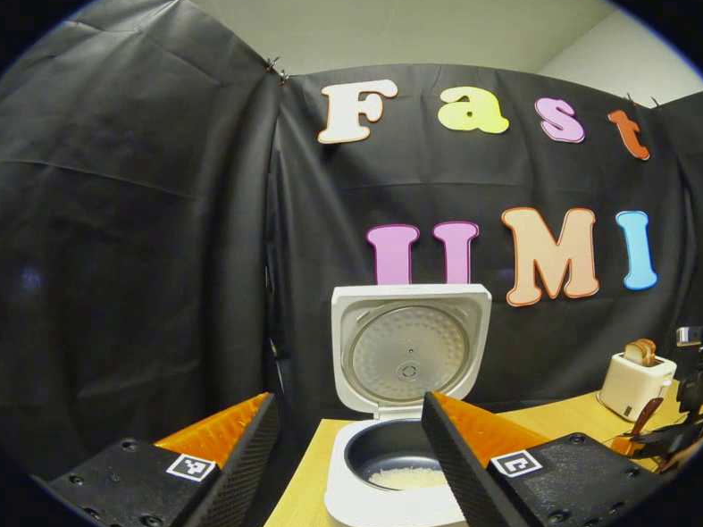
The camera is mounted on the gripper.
The z-distance from the camera to the dark inner pot at (397, 463) is 361 millimeters.
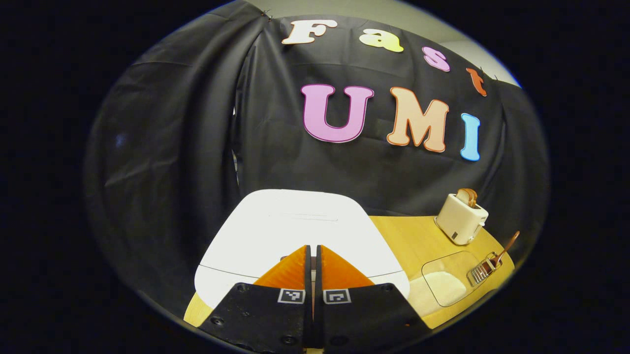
The z-distance from the camera to point (257, 148) is 645 millimeters.
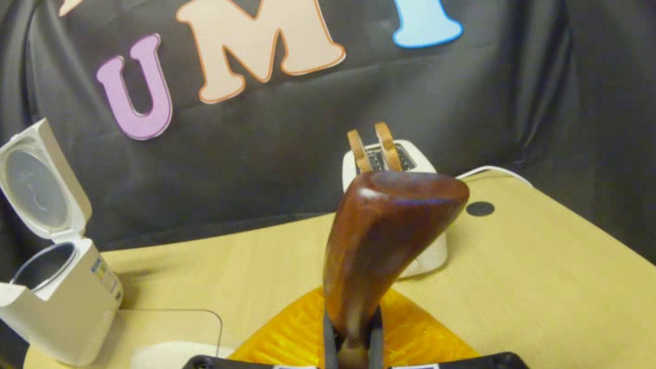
The z-distance from the camera to the pale wooden table at (572, 305) is 239 millimeters.
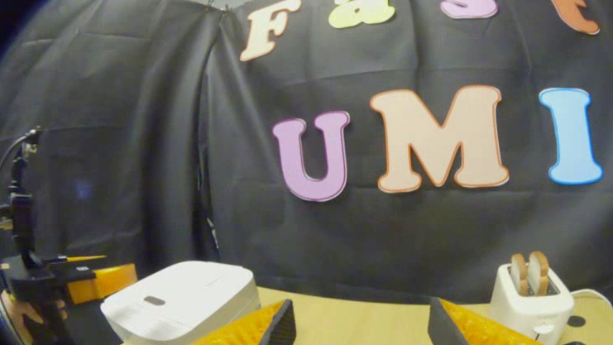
The z-distance from the camera to the light wooden tabletop at (363, 340) is 465 millimeters.
